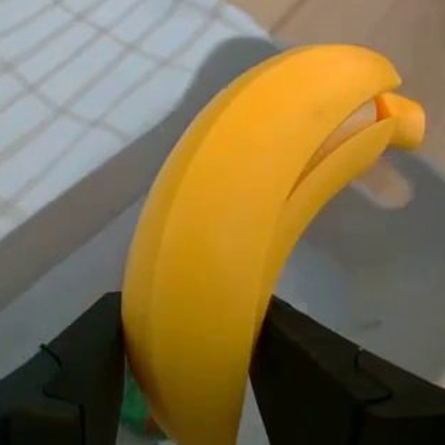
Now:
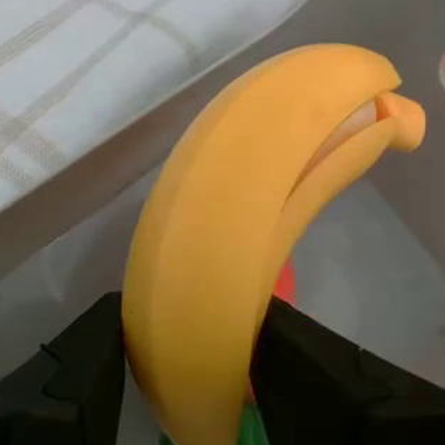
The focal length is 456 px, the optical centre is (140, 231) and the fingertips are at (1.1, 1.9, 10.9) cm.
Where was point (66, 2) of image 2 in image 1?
[44, 119]
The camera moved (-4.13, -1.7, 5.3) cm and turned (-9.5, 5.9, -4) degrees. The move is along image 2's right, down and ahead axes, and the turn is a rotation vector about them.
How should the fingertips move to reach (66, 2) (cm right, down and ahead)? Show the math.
In image 1: (44, 119)
Lens distortion: small
With the camera's turn undone = (44, 119) rotated by (9.5, -5.9, 4) degrees = (-2, 21)
Shift in x = -2 - 66 = -68 px
Pixels from centre = -2 - 140 = -142 px
Depth = (focal length × move right - pixels from centre × move ahead) / shift = (456 × (-4.13) - (-142) × 5.3) / (-68) = (-1883.28 - (-752.6)) / (-68) = -1130.68 / (-68) = 16.6 cm
Right of the camera = (x - centre x) × depth / focal length = (66 - 140) × 16.6 / 456 = -2.7 cm
Down from the camera = (y - centre y) × depth / focal length = (2 - 231) × 16.6 / 456 = -8.3 cm
Offset = (right, down, depth) - fingertips = (-2.7, -8.3, 16.6) - (1.1, 1.9, 10.9) = (-3.8, -10.2, 5.7) cm
If I closed now, would that point be between the fingertips? no
